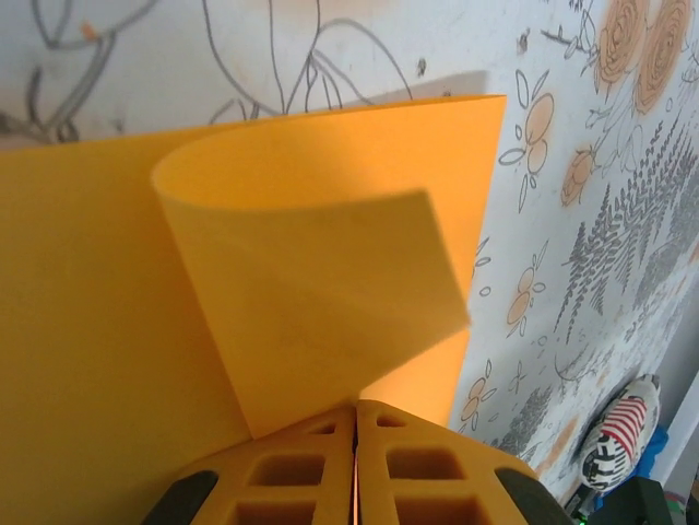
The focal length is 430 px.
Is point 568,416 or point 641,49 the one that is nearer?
point 641,49

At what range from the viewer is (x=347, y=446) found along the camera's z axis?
71 millimetres

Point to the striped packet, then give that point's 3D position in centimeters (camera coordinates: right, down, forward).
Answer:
(620, 429), at (20.9, 12.6, 32.3)

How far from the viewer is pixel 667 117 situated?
0.174m

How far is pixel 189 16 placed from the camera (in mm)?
45

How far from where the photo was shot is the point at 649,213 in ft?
0.699

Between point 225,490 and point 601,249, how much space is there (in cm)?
17.6

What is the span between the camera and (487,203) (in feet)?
0.329

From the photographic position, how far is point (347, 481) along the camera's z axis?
61 mm

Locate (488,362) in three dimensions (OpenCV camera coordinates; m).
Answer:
(0.046, 0.032, 0.138)

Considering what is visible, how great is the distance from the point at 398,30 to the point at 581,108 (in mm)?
77

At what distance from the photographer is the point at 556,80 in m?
0.101

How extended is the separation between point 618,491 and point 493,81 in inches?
6.34

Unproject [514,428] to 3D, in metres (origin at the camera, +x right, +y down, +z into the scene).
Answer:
(0.076, 0.074, 0.191)

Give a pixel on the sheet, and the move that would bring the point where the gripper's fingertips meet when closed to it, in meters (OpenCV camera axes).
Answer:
(317, 284), offset (-0.006, -0.031, -0.024)

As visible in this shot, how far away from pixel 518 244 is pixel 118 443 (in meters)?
0.105

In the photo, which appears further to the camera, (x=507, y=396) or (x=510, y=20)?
(x=507, y=396)

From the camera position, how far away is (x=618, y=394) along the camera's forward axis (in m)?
0.384

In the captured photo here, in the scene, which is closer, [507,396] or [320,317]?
[320,317]
